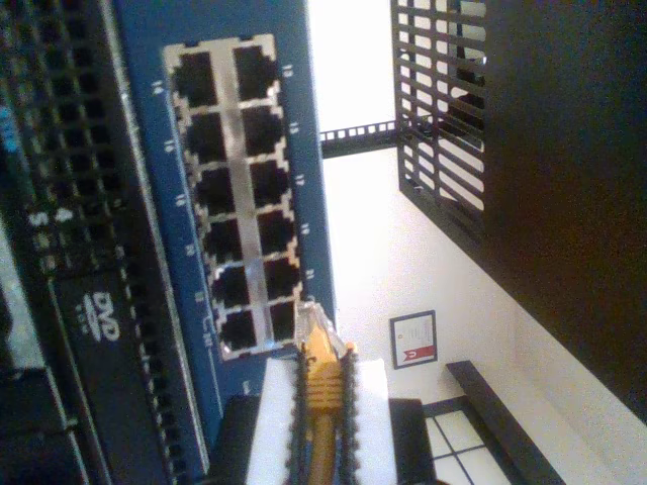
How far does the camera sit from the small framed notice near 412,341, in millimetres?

~4028 millimetres.

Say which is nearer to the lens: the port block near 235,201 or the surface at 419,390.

The port block near 235,201.

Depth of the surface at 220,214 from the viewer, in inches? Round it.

~6 inches.

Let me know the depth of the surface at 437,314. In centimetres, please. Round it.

~396 centimetres.

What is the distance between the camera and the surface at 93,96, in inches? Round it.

~5 inches.

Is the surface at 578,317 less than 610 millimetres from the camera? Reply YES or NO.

YES.

